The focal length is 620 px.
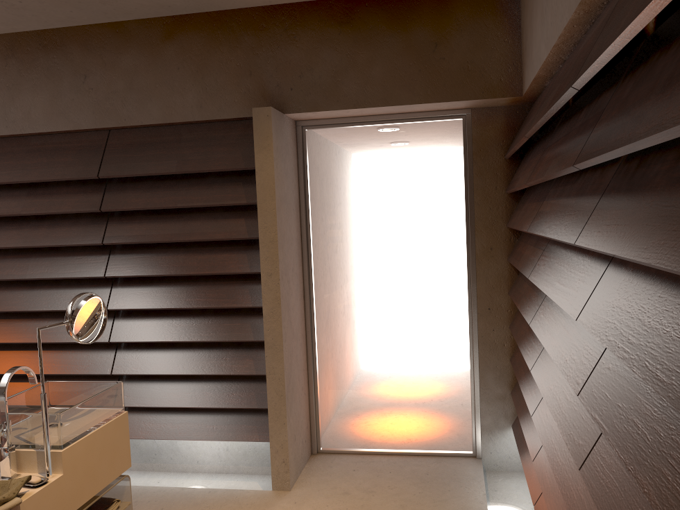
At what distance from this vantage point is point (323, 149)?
3618 millimetres

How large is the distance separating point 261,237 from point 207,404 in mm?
1046

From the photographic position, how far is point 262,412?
3502mm

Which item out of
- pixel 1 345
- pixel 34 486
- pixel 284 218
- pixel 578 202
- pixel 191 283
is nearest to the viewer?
pixel 578 202

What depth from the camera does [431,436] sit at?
3.62 meters

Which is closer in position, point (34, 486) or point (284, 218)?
point (34, 486)

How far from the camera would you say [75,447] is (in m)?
2.14

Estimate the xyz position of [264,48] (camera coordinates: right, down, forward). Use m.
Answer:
(-0.41, -1.12, 3.36)

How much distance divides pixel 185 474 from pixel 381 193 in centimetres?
204

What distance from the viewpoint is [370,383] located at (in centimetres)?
366

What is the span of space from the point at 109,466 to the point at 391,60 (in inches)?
92.0

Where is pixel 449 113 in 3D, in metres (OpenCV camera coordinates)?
(0.61, -0.79, 3.45)

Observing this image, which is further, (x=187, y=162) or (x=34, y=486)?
(x=187, y=162)

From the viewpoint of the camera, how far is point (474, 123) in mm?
3425

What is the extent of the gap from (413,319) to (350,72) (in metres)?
1.43

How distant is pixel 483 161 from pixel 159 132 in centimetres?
186

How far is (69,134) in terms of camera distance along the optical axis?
3.68 meters

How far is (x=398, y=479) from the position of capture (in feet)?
10.9

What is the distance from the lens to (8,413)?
2.10 m

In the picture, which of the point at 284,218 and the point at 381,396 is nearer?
the point at 284,218

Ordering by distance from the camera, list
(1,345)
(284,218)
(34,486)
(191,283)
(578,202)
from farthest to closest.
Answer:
(1,345), (191,283), (284,218), (34,486), (578,202)

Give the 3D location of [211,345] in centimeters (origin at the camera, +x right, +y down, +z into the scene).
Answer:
(-73, 52, 353)

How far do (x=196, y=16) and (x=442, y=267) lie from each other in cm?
197
